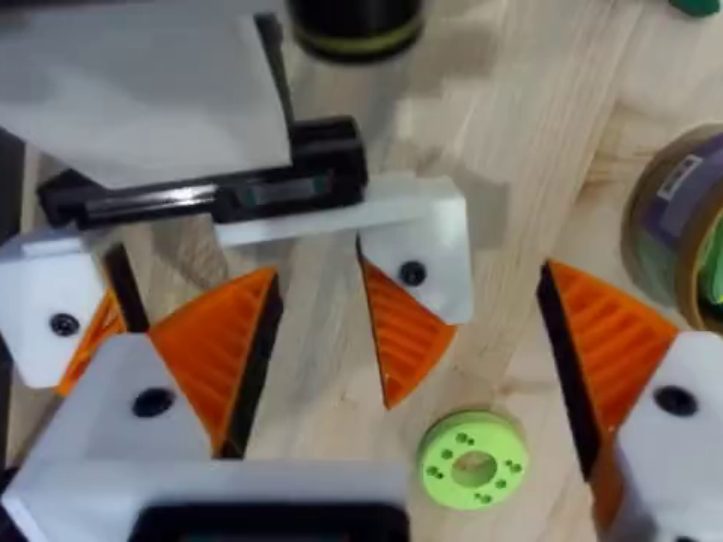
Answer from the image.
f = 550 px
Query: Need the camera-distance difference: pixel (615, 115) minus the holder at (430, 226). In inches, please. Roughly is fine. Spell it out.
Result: six inches
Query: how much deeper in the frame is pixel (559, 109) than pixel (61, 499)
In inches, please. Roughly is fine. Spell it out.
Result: ten inches
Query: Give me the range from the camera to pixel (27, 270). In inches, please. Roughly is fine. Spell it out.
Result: eight inches
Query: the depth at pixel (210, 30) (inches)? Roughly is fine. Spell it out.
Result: four inches
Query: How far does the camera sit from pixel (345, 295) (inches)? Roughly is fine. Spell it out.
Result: sixteen inches
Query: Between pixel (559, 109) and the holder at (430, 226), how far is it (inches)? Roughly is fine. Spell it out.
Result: eight inches
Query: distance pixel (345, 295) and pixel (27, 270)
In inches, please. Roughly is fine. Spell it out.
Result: nine inches
